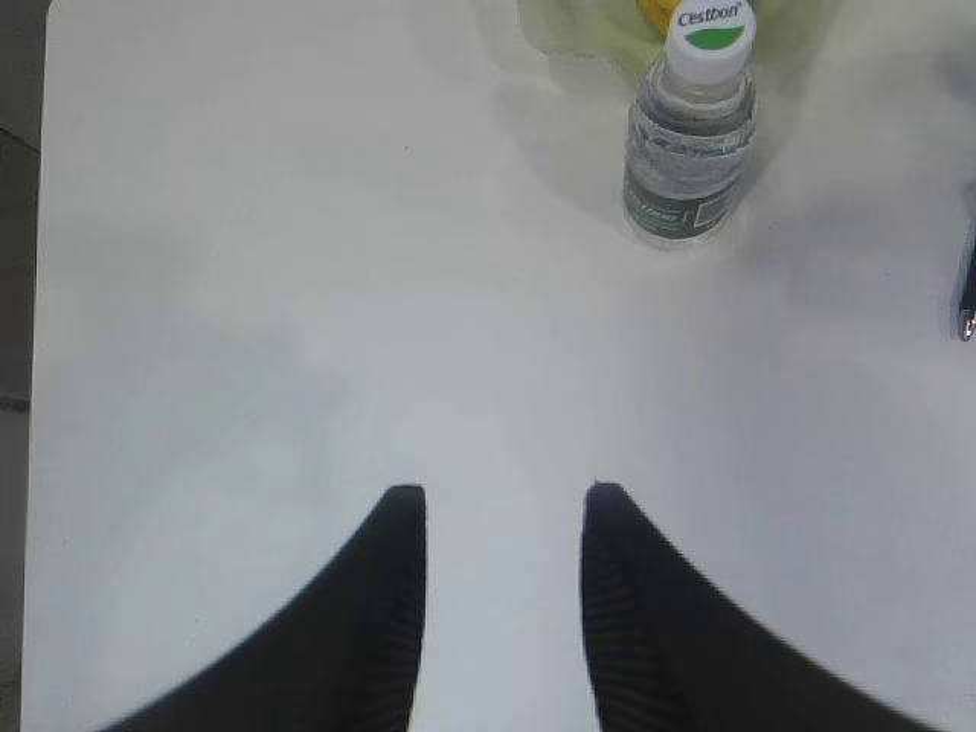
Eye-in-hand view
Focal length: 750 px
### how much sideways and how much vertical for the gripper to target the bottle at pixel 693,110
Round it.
Right by 0.08 m; up by 0.05 m.

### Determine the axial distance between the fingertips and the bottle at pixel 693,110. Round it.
0.23 m.

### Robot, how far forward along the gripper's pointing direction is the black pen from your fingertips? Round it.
0.28 m.

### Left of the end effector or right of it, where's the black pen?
Right.

